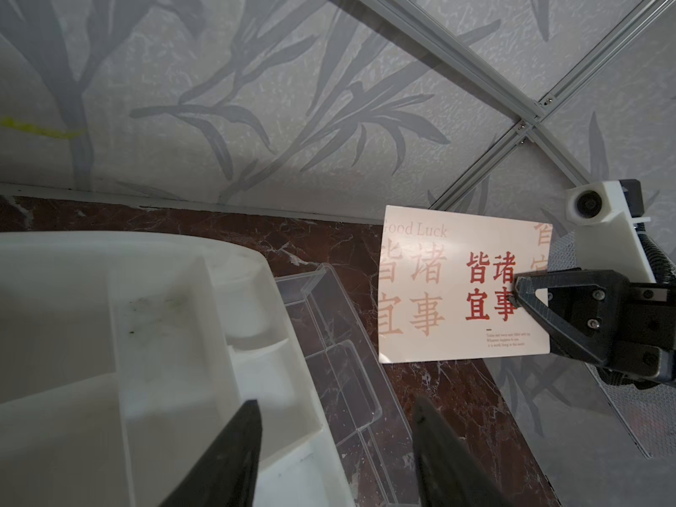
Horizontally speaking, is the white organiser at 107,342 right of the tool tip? Nope
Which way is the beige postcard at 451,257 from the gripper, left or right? right
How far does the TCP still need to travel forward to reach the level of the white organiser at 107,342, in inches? 2.6
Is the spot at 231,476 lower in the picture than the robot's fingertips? Yep
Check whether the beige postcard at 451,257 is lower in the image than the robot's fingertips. Nope
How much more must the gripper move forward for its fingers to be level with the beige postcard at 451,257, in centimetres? 11.0
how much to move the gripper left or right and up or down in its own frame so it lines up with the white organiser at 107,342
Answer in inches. left: 5.4, down: 1.3
